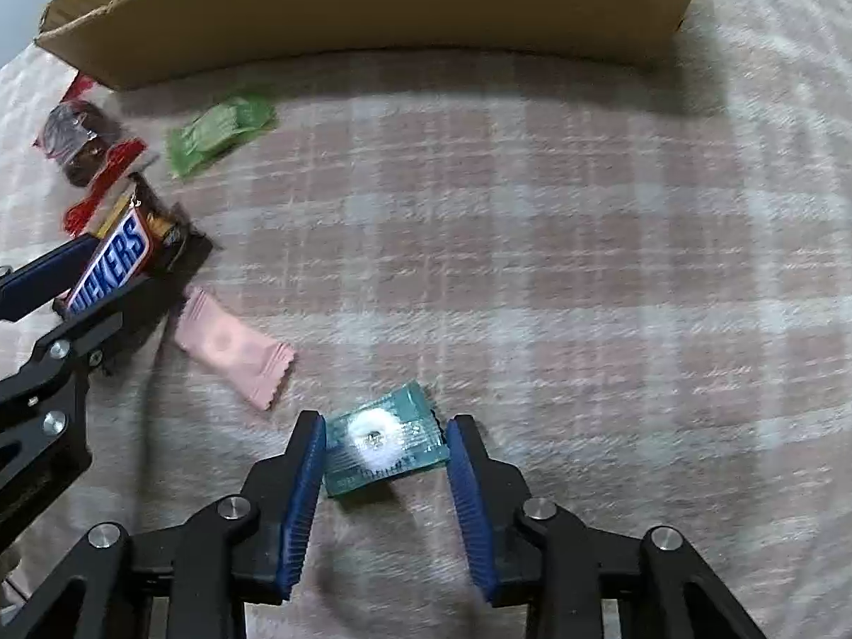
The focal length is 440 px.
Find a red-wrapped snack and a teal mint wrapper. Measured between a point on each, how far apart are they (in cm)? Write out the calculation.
Red-wrapped snack: at (81, 137), depth ≈ 15.0 cm
Teal mint wrapper: at (388, 437), depth ≈ 12.7 cm
Offset in the image plane ≈ 17.9 cm
Depth offset = 15.0 − 12.7 = 2.3 cm
Straight-line distance = √(offset in the image plane² + depth offset²) = √(17.9² + 2.3²) = 18.0 cm
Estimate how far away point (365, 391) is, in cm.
13.5
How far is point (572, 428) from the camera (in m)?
0.119
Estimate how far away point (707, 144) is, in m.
0.112
